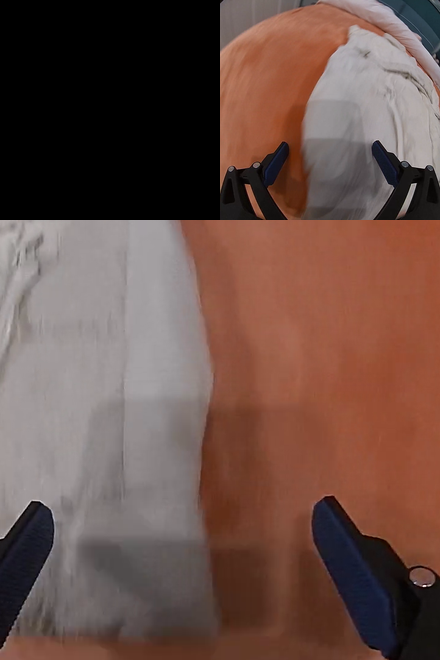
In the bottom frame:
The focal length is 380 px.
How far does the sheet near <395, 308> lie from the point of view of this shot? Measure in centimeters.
16.5 cm

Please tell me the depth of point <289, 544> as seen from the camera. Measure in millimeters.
155 mm

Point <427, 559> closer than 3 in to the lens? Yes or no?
no

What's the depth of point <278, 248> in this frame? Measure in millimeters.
198 mm

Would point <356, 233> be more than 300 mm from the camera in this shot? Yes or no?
no

